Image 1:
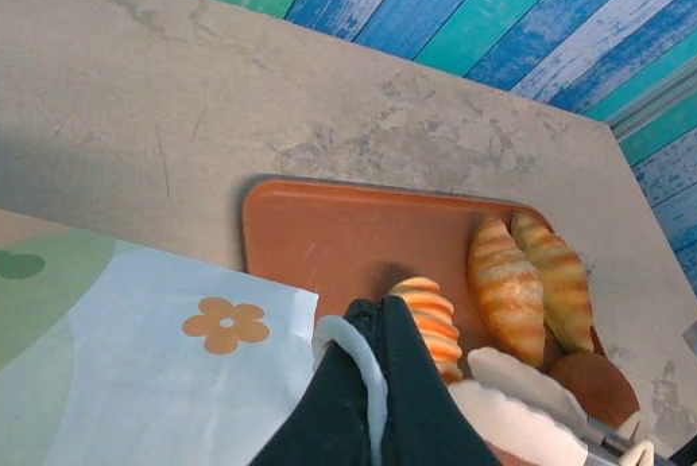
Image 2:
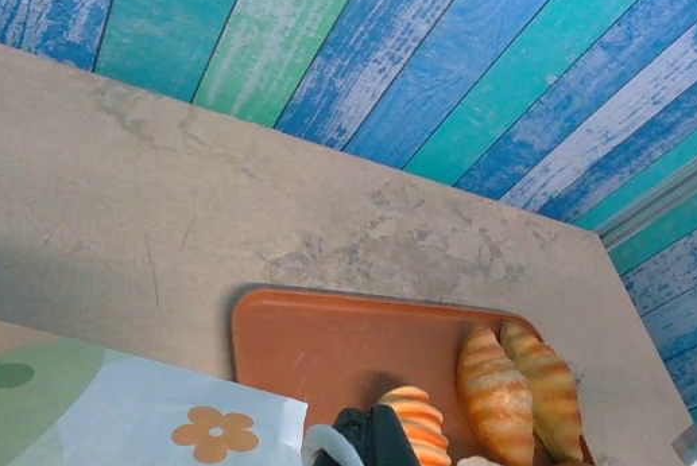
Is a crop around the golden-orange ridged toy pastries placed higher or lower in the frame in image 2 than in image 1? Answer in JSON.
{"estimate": "lower"}
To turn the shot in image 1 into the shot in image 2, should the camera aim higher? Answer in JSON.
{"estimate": "yes"}
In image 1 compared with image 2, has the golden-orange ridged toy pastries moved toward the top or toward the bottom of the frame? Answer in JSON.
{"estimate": "toward the top"}
